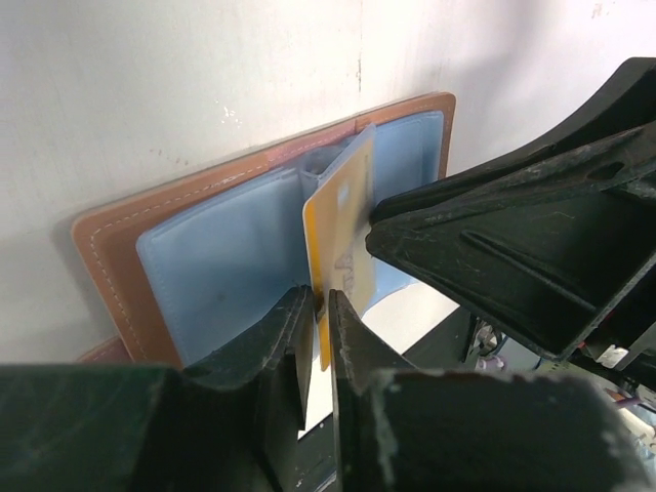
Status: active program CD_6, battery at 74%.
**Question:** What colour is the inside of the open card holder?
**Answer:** The inside of the card holder is light blue.

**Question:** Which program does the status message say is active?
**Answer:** Program CD_6.

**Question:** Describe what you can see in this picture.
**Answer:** Black gripper fingers are at a yellow-orange card in an open brown and light blue card holder on a white surface.

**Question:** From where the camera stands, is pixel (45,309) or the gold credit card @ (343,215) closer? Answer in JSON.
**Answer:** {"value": "pixel (45,309)"}

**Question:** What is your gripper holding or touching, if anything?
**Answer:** A yellow-orange card.

